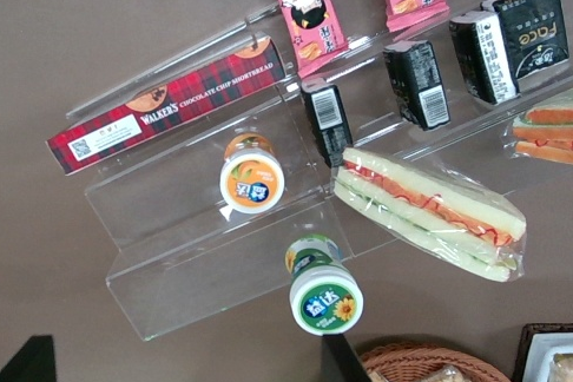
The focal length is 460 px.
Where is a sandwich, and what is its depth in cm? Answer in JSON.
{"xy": [455, 219], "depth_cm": 32.7}
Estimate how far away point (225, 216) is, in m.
0.48
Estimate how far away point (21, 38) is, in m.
0.53
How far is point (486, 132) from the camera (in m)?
0.39
